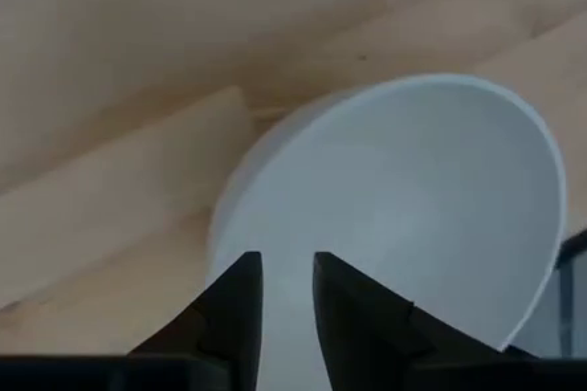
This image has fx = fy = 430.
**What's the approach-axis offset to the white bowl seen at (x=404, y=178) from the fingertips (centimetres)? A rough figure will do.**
10 centimetres

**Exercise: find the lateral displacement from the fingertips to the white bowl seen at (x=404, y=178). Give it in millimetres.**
64 millimetres to the right

